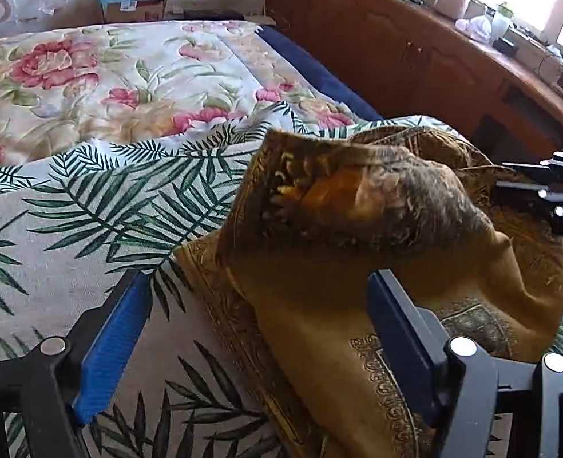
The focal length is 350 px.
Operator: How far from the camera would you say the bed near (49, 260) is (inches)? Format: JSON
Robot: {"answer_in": 6.4}
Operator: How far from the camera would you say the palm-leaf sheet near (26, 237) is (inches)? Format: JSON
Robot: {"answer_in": 6.5}
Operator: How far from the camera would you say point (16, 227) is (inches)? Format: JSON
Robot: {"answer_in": 6.5}
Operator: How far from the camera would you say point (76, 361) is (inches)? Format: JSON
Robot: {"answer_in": 2.6}
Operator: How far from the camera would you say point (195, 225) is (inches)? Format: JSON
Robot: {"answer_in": 7.9}
